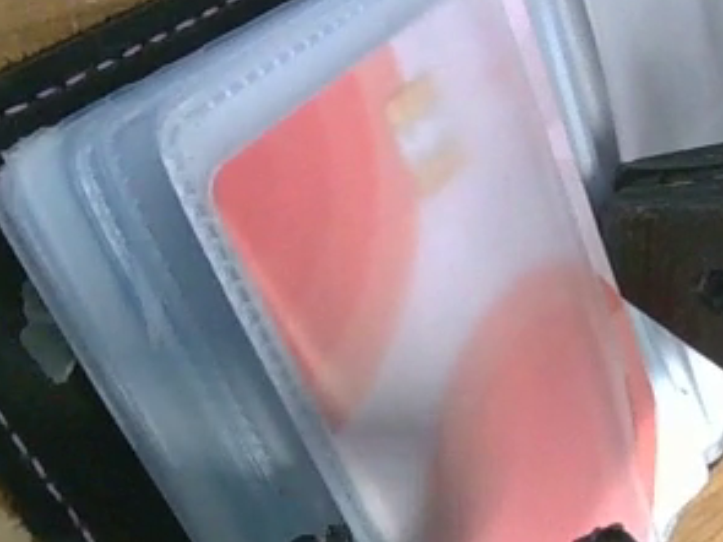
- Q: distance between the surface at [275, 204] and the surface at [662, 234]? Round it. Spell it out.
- two inches
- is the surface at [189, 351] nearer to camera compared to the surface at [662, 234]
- yes
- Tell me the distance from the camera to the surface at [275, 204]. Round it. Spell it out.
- three inches
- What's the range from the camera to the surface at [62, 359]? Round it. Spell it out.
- four inches
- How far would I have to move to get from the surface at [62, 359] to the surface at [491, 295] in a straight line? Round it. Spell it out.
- two inches
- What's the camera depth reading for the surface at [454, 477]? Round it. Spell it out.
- four inches
